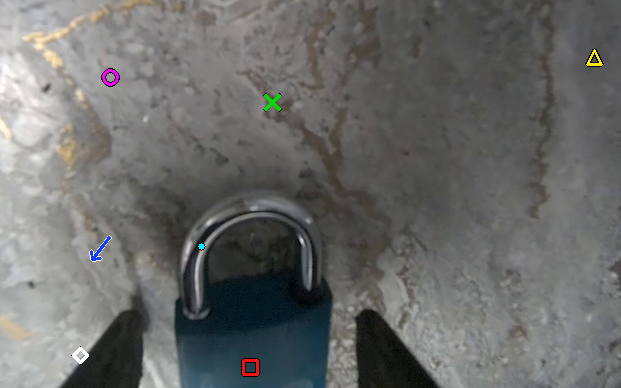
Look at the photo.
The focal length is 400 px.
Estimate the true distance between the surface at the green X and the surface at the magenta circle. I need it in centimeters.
3.2 centimetres

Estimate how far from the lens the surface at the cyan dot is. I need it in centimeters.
8.7 centimetres

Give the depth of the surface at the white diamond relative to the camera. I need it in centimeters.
10.2 centimetres

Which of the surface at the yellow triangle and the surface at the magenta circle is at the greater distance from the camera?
the surface at the yellow triangle

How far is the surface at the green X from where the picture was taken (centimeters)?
8.1 centimetres

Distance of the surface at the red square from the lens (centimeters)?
9.6 centimetres

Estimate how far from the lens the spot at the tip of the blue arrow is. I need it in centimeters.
8.8 centimetres

